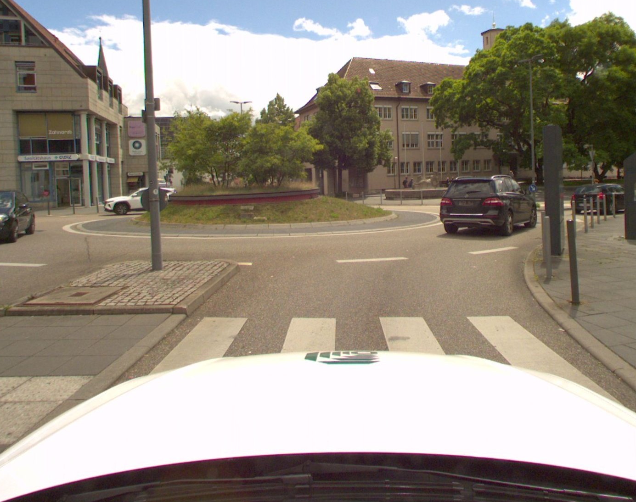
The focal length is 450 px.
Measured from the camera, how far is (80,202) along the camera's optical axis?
3455 cm

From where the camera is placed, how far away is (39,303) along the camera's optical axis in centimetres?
560

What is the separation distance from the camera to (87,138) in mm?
34254

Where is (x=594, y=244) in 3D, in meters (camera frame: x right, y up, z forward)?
(6.31, 0.16, 9.99)

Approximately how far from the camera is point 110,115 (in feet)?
127

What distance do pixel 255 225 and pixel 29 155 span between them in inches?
993

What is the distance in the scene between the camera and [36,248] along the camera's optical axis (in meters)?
11.7

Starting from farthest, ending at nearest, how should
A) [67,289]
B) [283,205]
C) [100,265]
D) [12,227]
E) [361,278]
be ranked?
[283,205]
[12,227]
[100,265]
[361,278]
[67,289]

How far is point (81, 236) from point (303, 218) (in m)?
7.45

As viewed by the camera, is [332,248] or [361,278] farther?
[332,248]

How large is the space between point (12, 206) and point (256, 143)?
862cm

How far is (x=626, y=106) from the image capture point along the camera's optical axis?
119ft

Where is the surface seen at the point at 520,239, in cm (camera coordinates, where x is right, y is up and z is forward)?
(543, 31, 1175)

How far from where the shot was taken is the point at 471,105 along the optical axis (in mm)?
40144

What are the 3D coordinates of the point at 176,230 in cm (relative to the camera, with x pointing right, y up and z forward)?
(-489, 75, 1573)

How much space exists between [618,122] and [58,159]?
46737 millimetres

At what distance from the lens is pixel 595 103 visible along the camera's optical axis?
1402 inches

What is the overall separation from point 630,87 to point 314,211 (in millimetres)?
34760

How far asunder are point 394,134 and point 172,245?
45862 millimetres

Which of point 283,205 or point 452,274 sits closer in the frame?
point 452,274

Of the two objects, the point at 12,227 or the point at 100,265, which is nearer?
the point at 100,265

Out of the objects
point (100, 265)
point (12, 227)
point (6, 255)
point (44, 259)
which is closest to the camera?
point (100, 265)

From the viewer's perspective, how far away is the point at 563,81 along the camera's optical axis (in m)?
34.8
